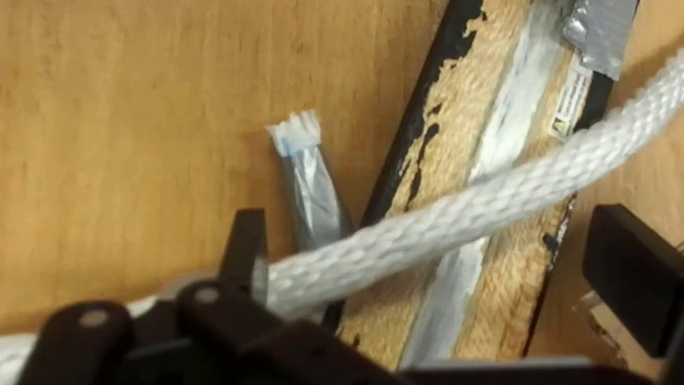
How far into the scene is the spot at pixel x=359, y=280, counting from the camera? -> Approximately 16.3 cm.
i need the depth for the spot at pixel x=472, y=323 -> It's roughly 17.4 cm from the lens.
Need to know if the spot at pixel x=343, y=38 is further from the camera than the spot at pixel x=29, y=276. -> yes
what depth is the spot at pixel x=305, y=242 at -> 18.7 cm or so.
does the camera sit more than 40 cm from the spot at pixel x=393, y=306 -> no
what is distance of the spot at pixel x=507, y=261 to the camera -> That's 17.9 cm.
